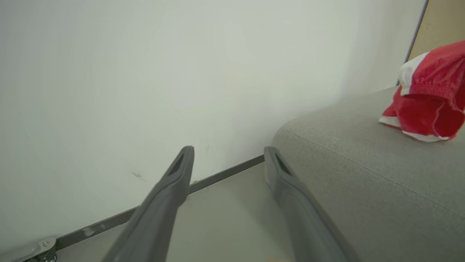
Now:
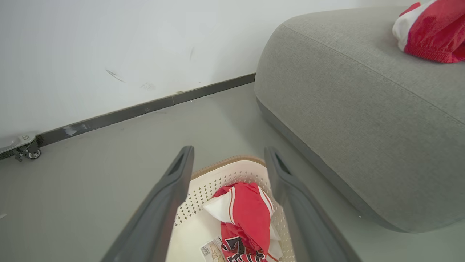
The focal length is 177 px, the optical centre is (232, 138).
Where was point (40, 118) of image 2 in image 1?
[63, 221]
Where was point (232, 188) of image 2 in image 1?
out of view
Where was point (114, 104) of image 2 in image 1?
[134, 201]
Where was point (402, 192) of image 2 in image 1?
out of view
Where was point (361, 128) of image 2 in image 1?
[378, 224]
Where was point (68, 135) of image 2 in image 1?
[86, 236]
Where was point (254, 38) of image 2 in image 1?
[258, 129]
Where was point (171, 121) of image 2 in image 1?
[187, 213]
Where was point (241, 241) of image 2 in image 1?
out of view
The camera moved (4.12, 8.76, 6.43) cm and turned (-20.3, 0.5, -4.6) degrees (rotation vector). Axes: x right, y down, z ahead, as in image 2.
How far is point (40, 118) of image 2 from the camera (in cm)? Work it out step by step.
In image 1: (63, 221)
Lens distortion: too large to triangulate
Depth: about 52.3 cm
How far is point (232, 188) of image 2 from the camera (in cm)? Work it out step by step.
In image 1: out of view, so can't triangulate
Depth: about 40.4 cm
